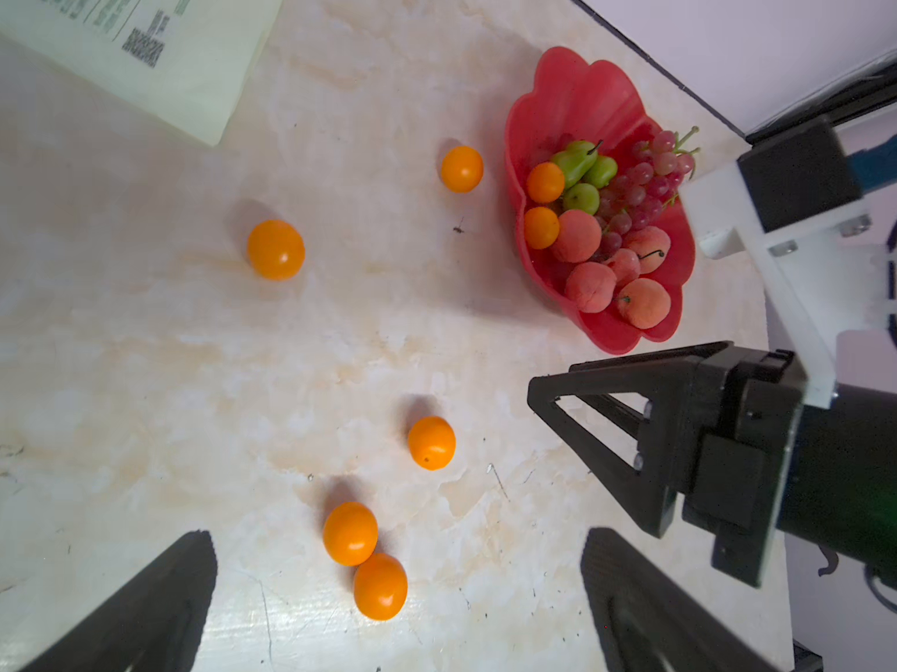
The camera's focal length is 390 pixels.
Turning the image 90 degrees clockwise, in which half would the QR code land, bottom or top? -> top
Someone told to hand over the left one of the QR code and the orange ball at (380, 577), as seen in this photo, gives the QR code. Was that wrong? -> no
